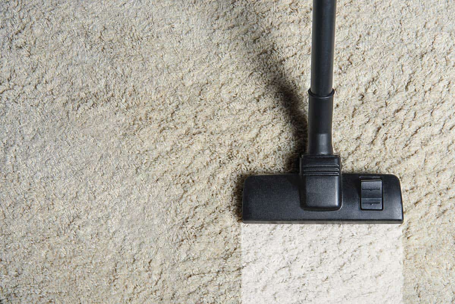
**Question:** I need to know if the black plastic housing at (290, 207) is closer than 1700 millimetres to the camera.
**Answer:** Yes

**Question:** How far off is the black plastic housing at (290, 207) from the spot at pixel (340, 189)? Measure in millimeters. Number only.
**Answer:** 90

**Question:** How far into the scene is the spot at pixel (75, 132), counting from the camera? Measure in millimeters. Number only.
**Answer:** 991

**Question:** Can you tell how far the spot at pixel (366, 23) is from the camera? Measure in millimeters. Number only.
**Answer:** 973

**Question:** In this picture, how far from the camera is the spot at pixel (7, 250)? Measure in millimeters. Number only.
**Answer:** 988

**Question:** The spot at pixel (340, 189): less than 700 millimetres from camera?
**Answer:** No

